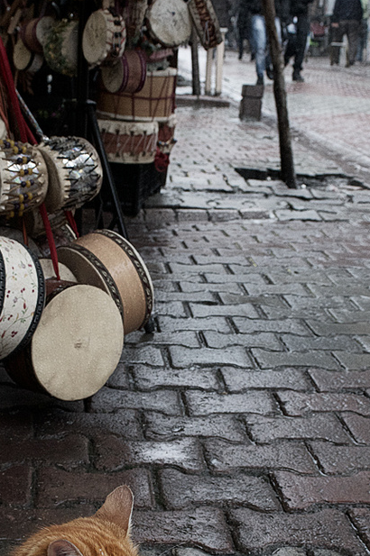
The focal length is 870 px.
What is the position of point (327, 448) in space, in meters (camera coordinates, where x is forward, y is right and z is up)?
(3.41, 0.56, -0.67)

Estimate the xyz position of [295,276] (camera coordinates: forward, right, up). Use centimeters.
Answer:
(581, 73, 1)

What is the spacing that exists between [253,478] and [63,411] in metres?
0.89

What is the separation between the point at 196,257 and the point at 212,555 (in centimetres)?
372

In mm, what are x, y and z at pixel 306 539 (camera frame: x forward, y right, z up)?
(2763, 388, -835)

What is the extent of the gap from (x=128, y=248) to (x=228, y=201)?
4200 millimetres

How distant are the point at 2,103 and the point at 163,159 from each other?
3.18 metres

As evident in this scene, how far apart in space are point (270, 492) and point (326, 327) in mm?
1880

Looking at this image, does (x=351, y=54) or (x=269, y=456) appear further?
(x=351, y=54)

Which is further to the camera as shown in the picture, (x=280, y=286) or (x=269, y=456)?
(x=280, y=286)

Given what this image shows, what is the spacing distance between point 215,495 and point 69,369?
771 millimetres

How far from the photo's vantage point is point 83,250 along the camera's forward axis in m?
3.86

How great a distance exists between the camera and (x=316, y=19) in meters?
39.7

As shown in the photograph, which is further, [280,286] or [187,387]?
[280,286]

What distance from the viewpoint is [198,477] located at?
3.13 m

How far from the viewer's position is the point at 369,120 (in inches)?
593

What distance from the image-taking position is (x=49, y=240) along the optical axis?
11.9 ft

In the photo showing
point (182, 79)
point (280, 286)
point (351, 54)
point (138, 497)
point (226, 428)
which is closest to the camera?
point (138, 497)

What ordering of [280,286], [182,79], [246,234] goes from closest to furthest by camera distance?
[280,286] < [246,234] < [182,79]

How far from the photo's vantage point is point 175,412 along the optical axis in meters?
3.67

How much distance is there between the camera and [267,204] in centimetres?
812

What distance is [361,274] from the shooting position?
5.90m

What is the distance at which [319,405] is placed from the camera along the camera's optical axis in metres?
3.80
